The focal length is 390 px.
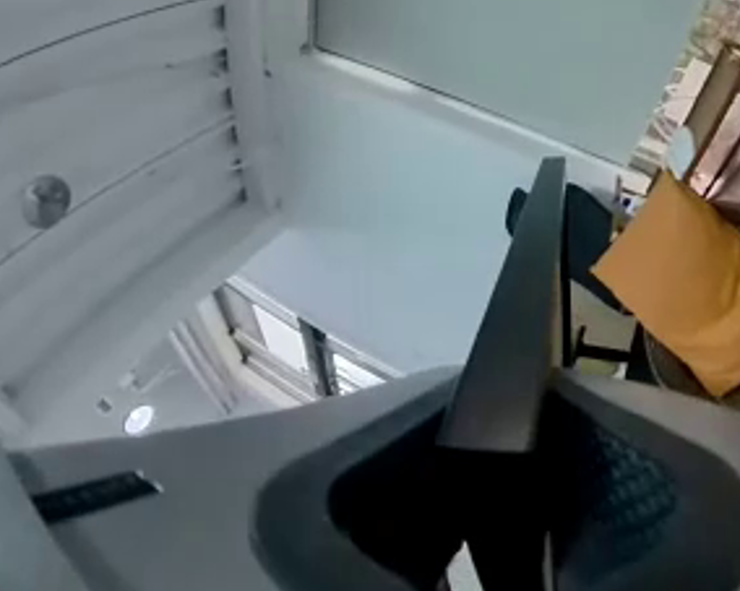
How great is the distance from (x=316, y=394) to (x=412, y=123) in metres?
5.38

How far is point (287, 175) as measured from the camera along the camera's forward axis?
258.7 centimetres

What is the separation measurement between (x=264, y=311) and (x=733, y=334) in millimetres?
5268

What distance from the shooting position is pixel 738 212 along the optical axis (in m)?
0.57

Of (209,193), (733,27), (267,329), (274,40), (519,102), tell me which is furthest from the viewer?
(267,329)

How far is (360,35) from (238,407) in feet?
26.93

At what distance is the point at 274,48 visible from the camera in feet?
6.42

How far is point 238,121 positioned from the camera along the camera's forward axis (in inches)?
93.13

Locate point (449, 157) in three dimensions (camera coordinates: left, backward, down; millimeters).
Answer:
(-345, -1731, -632)

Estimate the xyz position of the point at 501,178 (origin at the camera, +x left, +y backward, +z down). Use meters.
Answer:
(-0.568, -1.633, -0.513)

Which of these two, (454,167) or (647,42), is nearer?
(647,42)

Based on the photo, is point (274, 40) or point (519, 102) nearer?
point (519, 102)

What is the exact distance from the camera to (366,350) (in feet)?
12.09

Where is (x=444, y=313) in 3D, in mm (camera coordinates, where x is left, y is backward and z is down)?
(-474, -2620, 128)

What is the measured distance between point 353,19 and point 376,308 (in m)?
1.98

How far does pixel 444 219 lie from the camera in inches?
80.06

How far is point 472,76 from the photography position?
1584 millimetres

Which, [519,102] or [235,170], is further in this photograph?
[235,170]

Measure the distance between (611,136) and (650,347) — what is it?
102.0cm

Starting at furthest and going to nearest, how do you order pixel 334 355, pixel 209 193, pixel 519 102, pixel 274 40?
pixel 334 355
pixel 209 193
pixel 274 40
pixel 519 102

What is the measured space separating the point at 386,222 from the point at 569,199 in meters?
1.18

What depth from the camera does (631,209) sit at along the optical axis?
1.06 m

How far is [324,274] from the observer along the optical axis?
10.346 feet
